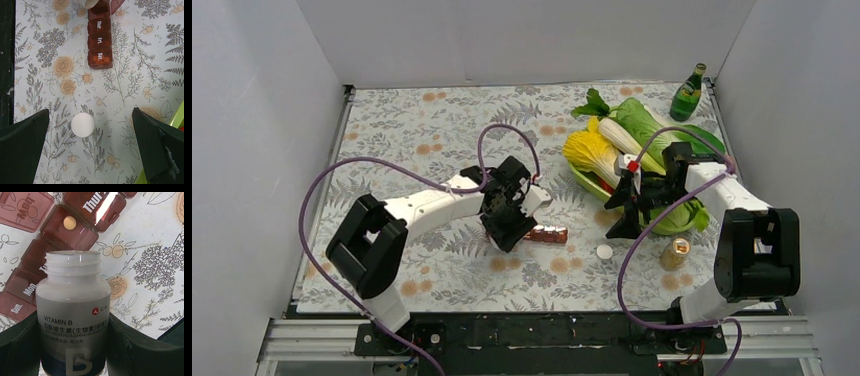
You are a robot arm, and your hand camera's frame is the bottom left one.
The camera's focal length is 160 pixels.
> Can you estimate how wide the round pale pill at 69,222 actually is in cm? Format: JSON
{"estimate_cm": 1.0}
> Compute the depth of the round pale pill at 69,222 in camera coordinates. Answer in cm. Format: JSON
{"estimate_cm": 12.8}
